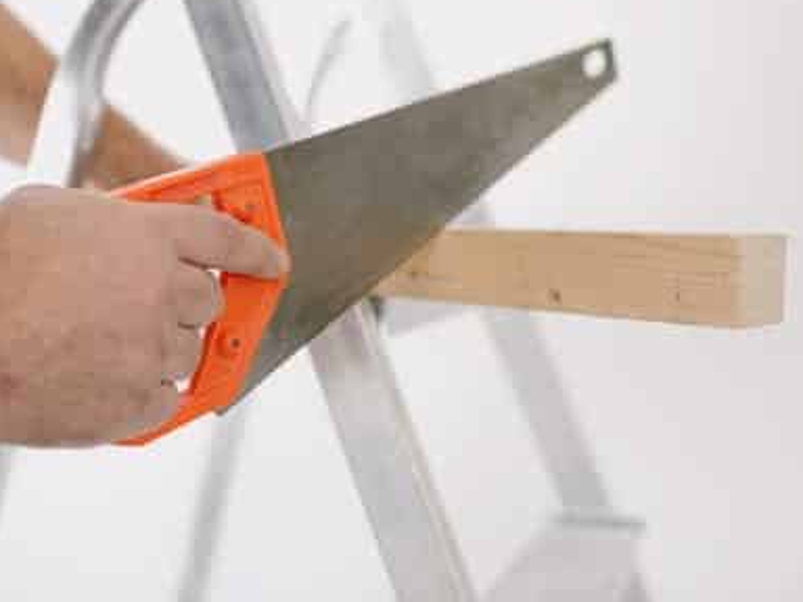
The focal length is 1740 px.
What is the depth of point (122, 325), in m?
0.751
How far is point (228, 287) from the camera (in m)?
0.813
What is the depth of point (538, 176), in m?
1.274
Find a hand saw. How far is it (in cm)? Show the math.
Pixel: (358, 210)
Edge pixels: (128, 440), (605, 42)
Size in pixels = sqrt((605 - 128)**2 + (440 - 42)**2) = 621 px
Physical size ~ 30.3 cm
Depth = focal length * physical size / size in pixels = 1740 * 30.3 / 621 = 84.9 cm
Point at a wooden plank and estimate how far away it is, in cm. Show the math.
Pixel: (605, 276)
Edge pixels: (379, 285), (781, 281)
Size in pixels = sqrt((781 - 379)**2 + (285 - 281)**2) = 402 px
Physical size ~ 19.6 cm
Depth = focal length * physical size / size in pixels = 1740 * 19.6 / 402 = 84.8 cm
